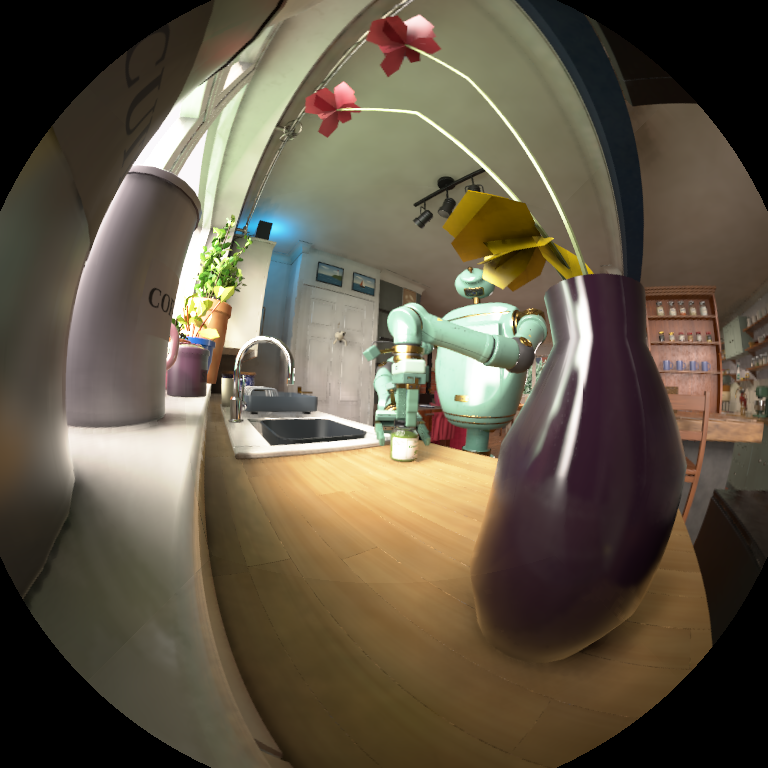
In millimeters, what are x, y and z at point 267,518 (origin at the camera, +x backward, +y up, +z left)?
(-246, -157, 136)

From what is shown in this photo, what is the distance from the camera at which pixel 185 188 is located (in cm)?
9.4

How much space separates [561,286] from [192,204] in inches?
9.40

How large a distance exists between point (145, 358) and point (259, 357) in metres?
2.484

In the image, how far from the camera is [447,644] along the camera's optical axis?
0.096 meters

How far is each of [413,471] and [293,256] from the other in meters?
2.630

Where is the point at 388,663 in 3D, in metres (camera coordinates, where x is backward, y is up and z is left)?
(-0.082, -0.163, -0.003)

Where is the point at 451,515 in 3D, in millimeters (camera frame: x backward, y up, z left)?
(-286, -168, -86)

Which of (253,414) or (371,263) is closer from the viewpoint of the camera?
(253,414)

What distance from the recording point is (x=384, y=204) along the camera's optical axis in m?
1.570

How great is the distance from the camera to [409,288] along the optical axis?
10.216 ft

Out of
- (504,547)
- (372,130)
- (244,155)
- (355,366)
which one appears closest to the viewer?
(504,547)

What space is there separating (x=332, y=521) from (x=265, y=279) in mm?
1794

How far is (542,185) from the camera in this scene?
106.2 centimetres

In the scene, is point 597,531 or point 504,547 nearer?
point 597,531

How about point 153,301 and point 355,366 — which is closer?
point 153,301

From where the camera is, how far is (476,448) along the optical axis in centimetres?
94.7

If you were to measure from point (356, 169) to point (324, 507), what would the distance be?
1761 millimetres

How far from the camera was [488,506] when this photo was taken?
0.412ft

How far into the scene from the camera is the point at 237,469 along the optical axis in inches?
14.97

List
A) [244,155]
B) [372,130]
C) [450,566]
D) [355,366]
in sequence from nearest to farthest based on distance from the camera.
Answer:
[450,566], [244,155], [372,130], [355,366]

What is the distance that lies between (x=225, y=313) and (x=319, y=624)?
111.6 centimetres

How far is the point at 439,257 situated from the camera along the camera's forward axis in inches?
93.17
